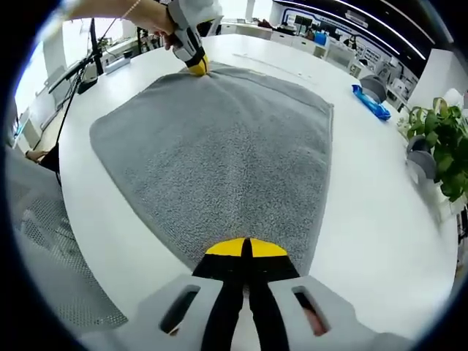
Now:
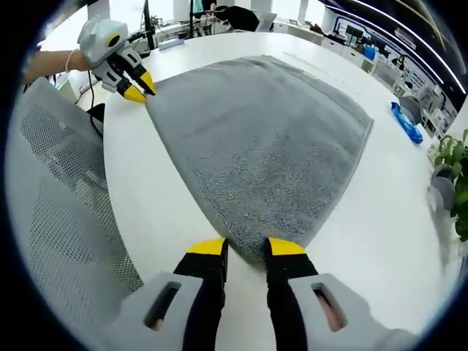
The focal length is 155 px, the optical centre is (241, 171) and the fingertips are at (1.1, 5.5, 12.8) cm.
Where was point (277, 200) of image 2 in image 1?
[262, 236]
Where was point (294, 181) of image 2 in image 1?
[273, 209]
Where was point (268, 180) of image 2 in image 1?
[247, 219]
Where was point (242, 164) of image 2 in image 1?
[215, 206]
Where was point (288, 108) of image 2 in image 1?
[244, 118]
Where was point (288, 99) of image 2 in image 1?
[241, 107]
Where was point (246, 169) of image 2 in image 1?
[220, 211]
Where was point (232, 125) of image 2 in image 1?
[188, 157]
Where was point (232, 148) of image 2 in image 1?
[199, 189]
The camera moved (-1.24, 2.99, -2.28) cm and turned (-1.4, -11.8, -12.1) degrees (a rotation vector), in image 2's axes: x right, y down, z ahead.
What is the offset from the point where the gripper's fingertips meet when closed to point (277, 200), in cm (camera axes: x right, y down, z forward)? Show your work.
In image 1: (262, 236)
Lens distortion: too large to triangulate
Estimated depth ≈ 14.2 cm
Right of the camera ≈ 3.4 cm
Down from the camera ≈ 2.8 cm
Offset = (right, down, depth) - fingertips = (3.4, 2.8, 14.2) - (1.1, 5.5, 12.8) = (2.3, -2.7, 1.4) cm
Between the fingers? no
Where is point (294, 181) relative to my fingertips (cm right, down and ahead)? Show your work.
In image 1: (273, 209)
Lens distortion: small
Corrected for the turn = (273, 209) rotated by (1.4, 11.8, 12.1) degrees = (299, 217)
Disparity in y = 217 - 181 = 36 px
Pixels from centre = 217 - 171 = 46 px
Depth = (focal length * move down - pixels from centre * move ahead) / disparity = (155 * 2.99 - 46 * (-2.28)) / 36 = (463.45 - (-104.88)) / 36 = 568.33 / 36 = 15.8 cm
Right of the camera ≈ 5.6 cm
Down from the camera ≈ 1.1 cm
Offset = (right, down, depth) - fingertips = (5.6, 1.1, 15.8) - (1.1, 5.5, 12.8) = (4.5, -4.4, 3.0) cm
Between the fingers? no
